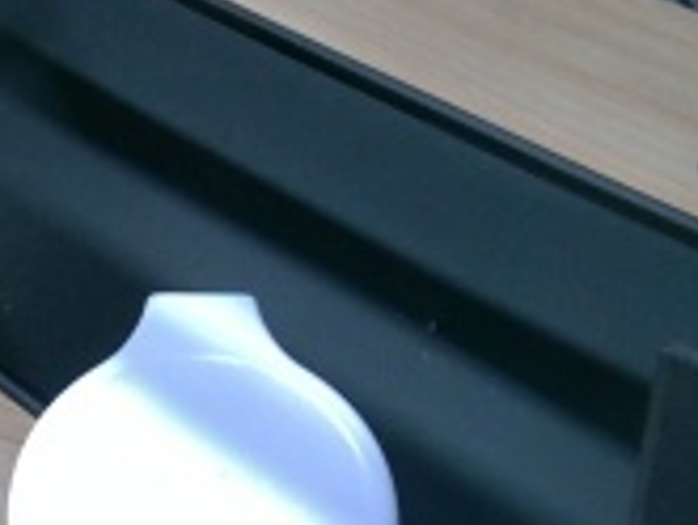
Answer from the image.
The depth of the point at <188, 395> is 14.7 cm.
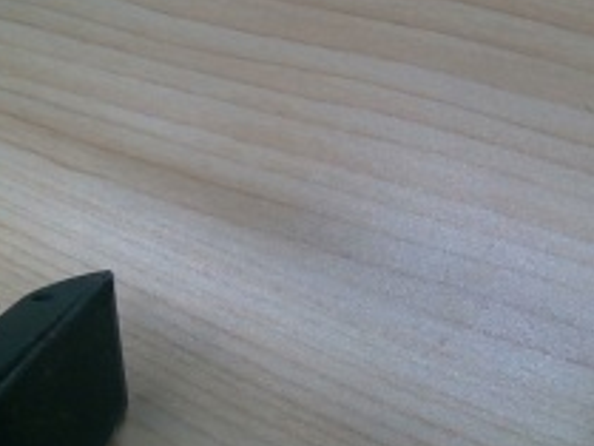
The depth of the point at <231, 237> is 11.4 cm.
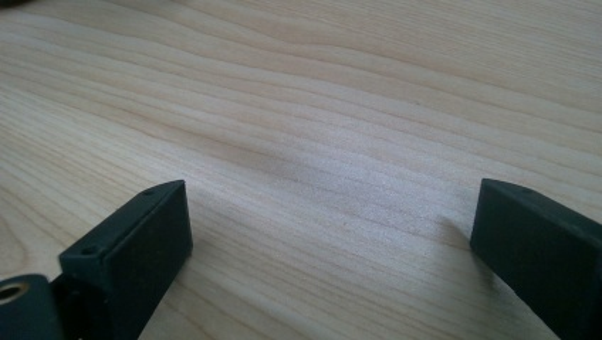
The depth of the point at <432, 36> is 14.2 cm.
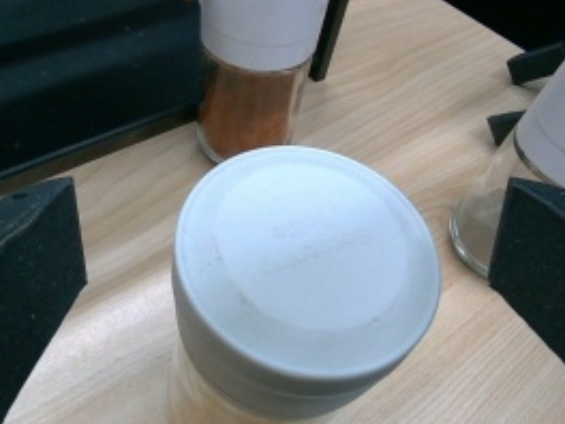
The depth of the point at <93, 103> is 28.8 cm.
